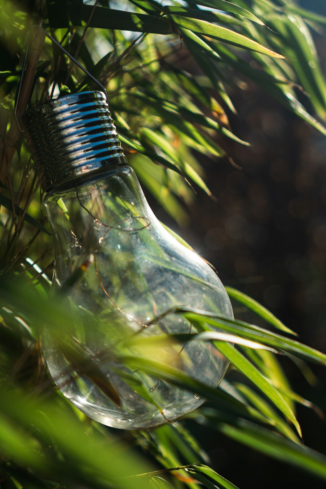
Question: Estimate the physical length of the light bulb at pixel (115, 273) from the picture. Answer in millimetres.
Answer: about 204 millimetres

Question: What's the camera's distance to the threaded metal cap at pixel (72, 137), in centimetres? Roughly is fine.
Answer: about 38 centimetres

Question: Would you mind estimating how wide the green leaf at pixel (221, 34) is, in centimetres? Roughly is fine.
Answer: about 1 centimetre

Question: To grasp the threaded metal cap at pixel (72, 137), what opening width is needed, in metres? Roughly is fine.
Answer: about 0.05 metres

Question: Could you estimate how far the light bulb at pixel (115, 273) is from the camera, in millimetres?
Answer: about 379 millimetres

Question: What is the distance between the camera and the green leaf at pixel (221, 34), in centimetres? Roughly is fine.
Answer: about 45 centimetres

